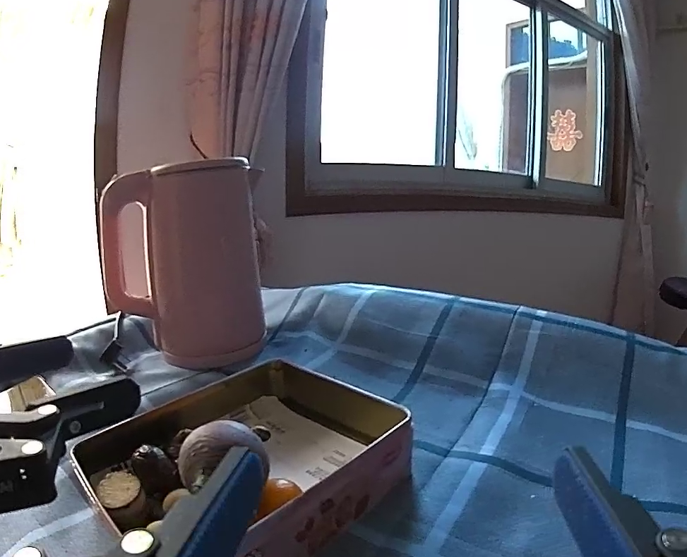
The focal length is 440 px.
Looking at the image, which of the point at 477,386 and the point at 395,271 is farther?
the point at 395,271

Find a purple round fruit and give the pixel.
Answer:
[221, 443]

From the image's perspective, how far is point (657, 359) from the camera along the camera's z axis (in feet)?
1.115

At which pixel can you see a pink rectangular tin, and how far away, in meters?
(346,468), 0.225 meters

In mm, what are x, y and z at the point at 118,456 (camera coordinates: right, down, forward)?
(-170, 122, 267)

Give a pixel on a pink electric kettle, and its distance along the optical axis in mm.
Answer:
(193, 261), 457 mm

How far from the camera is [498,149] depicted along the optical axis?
1.734 m

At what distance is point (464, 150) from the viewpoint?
1650mm

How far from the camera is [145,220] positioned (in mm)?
462

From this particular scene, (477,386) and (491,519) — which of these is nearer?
(491,519)

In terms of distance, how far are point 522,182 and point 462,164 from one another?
340 mm

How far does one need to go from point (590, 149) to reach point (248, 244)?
2228 mm

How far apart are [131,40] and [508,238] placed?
1555 mm

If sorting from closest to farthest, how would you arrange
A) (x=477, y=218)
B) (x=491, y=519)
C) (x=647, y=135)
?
(x=491, y=519), (x=477, y=218), (x=647, y=135)

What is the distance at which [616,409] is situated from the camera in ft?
1.062

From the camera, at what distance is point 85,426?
138mm

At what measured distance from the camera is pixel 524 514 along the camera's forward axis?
0.228m

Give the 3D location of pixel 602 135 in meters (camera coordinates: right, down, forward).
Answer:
(1.372, -0.839, 1.972)

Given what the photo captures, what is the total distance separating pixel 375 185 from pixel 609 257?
1.523 metres

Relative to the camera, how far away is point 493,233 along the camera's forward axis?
1.655 metres
